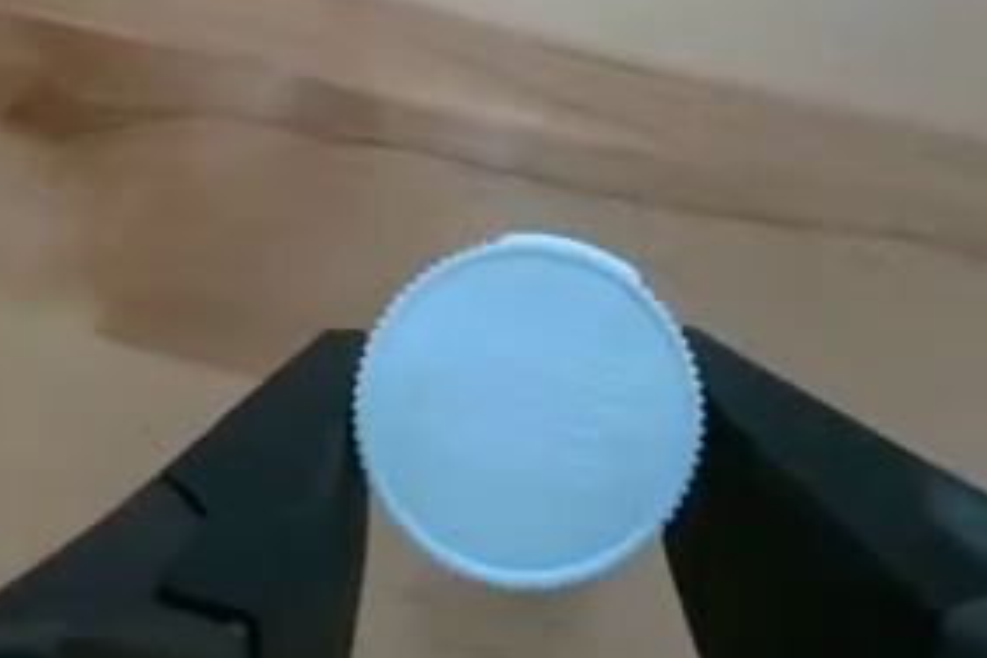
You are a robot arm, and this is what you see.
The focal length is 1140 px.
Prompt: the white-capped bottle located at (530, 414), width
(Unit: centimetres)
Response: The true width of the white-capped bottle located at (530, 414) is 2.7 centimetres.

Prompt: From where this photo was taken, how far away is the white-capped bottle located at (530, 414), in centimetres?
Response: The camera sees the white-capped bottle located at (530, 414) at a depth of 8.9 centimetres.

